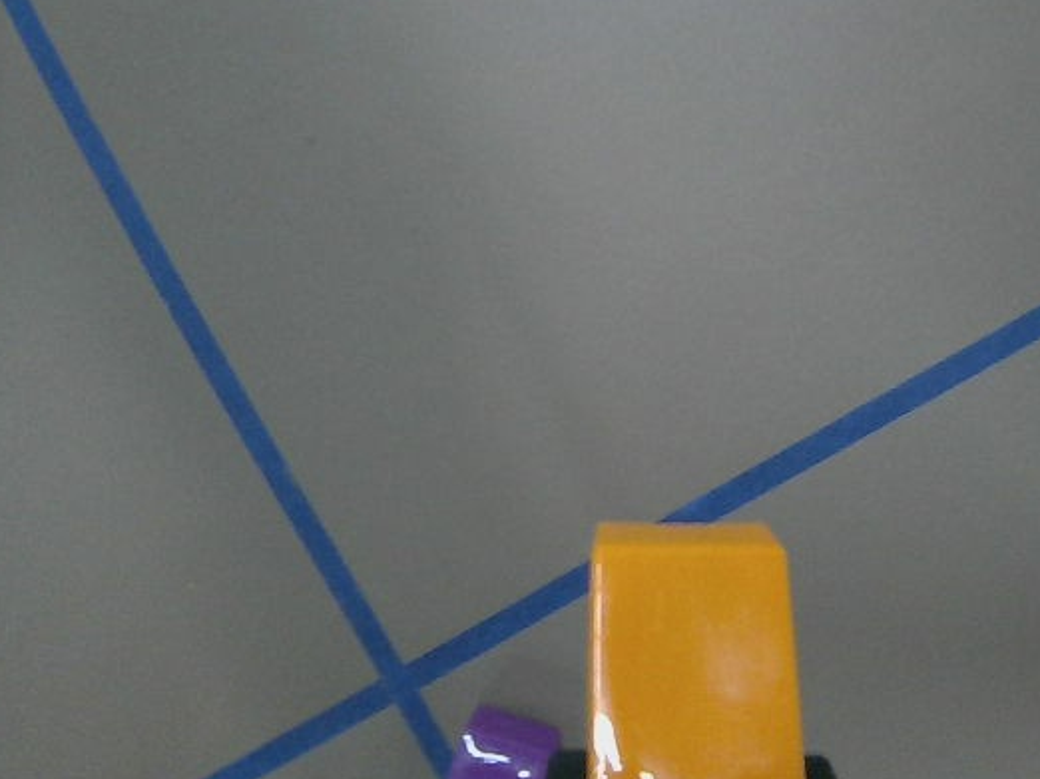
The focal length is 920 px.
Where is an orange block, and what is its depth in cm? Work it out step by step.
Location: (694, 656)
Endpoints: (590, 655), (793, 655)
Apparent size = 793 − 590 = 203 px
Actual size ≈ 3.0 cm
Distance = focal length × actual size / apparent size = 920 × 3.0 / 203 = 13.6 cm
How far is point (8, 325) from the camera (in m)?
0.349
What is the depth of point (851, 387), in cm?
31.5
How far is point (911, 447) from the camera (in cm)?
31.3
